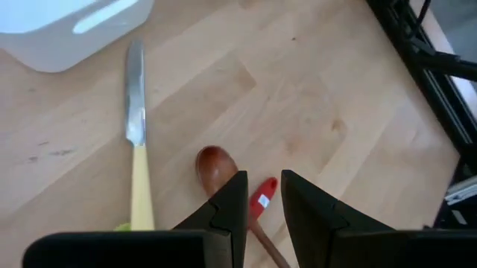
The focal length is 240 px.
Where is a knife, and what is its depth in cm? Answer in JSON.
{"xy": [141, 202], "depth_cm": 19.6}
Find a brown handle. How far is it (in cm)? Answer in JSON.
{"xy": [254, 225], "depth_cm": 23.7}
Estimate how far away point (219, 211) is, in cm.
6.8
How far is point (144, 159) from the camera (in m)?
0.206
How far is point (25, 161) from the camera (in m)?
0.183
